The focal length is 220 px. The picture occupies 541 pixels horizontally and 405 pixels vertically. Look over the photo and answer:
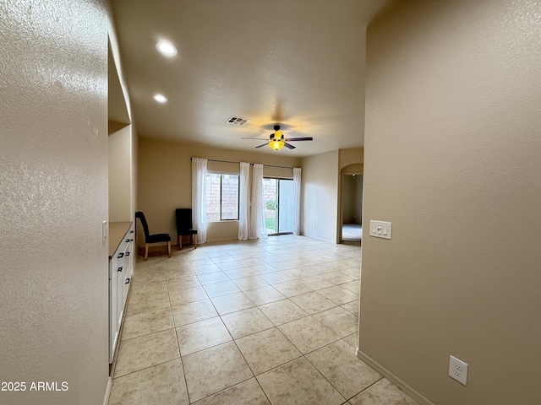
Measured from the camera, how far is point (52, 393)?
63 centimetres

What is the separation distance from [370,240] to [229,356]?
1.47 metres

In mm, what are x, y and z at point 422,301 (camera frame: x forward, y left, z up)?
(1410, -961, -629)

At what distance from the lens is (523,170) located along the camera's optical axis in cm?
104

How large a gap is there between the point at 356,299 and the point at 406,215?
1.81 m

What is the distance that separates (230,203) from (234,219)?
49cm

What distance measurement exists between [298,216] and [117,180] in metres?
5.42

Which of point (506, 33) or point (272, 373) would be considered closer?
point (506, 33)

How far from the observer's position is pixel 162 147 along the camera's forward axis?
18.1 feet

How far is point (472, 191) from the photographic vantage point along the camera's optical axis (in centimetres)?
120

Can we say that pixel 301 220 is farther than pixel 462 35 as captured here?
Yes

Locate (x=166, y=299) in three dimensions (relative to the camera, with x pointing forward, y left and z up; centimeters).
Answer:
(278, 129, -122)

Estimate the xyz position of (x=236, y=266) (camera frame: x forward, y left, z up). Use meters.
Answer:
(4.15, 0.64, -1.19)

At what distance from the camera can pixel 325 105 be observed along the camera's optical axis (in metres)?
3.19

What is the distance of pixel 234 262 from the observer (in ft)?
14.3

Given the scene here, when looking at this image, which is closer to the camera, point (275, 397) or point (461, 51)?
point (461, 51)

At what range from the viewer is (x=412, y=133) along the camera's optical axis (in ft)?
4.73

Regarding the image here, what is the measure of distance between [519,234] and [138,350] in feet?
8.76

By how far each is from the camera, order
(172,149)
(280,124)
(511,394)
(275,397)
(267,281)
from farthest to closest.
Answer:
1. (172,149)
2. (280,124)
3. (267,281)
4. (275,397)
5. (511,394)

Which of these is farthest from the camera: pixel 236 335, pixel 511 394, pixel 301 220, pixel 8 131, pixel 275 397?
pixel 301 220

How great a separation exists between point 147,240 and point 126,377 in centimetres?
309

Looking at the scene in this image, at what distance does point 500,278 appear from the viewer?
43.5 inches

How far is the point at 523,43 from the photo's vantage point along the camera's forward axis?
3.42 feet
